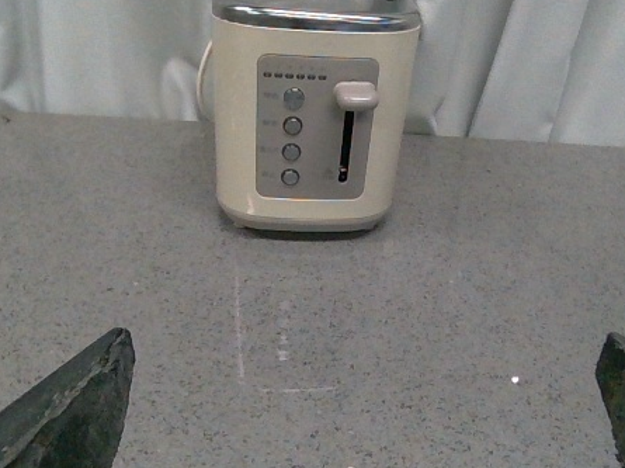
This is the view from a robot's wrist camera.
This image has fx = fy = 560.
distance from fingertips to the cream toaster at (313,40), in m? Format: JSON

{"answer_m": 0.327}

